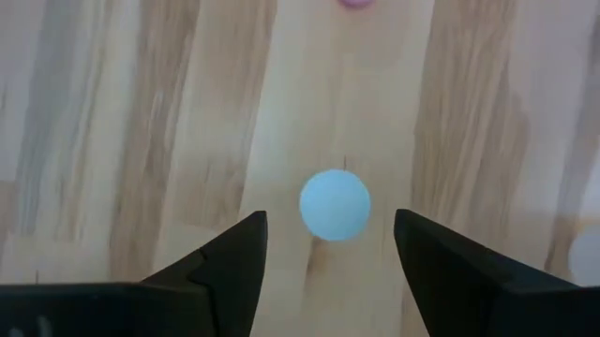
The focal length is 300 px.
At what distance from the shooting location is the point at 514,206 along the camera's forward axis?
0.173 meters

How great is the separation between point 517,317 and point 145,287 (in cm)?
6.1

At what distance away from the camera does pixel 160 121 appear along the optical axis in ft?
0.562

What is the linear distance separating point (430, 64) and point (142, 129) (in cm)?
16.8

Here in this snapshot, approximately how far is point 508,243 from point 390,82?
115 mm

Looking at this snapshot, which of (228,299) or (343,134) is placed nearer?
(228,299)

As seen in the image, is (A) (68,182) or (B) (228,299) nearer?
(B) (228,299)

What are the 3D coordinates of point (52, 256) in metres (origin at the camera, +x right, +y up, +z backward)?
(-0.142, -0.049, -0.170)

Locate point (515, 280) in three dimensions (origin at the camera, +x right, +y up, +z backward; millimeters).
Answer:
(41, -21, -59)

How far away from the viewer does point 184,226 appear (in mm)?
171

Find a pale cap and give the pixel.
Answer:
(335, 203)

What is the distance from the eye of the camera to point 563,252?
173 millimetres

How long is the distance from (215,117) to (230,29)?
51mm

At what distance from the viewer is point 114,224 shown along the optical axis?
17.1cm

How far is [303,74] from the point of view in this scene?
6.77 inches

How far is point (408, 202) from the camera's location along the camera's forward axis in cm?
17.3

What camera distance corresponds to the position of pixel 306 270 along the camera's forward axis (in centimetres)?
17.2
